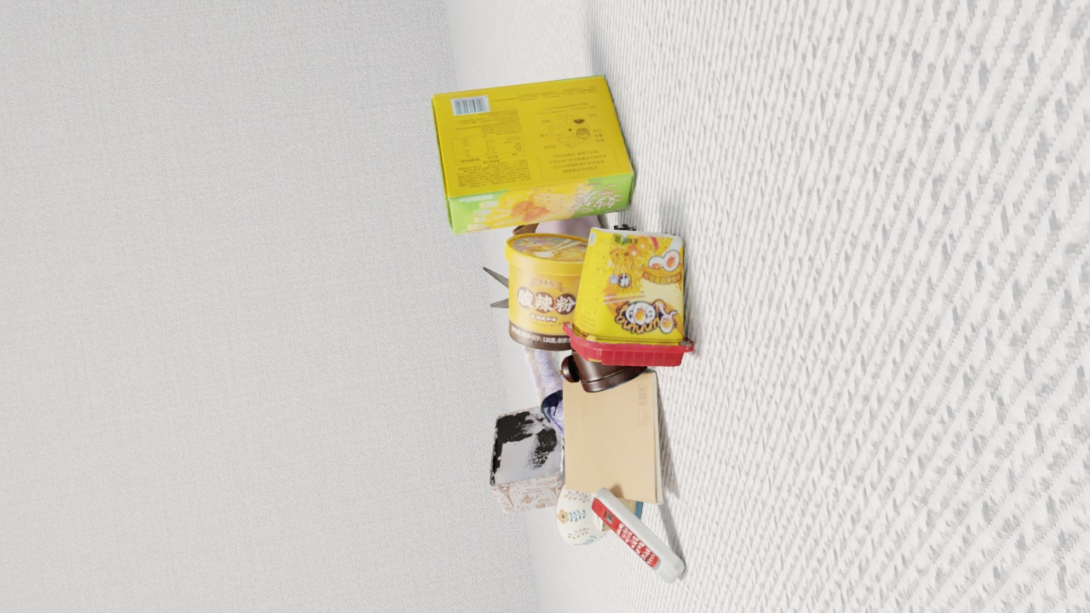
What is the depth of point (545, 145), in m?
0.87
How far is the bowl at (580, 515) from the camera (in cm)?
124.1
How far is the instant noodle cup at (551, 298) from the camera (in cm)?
91.4
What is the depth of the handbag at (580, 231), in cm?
105.3
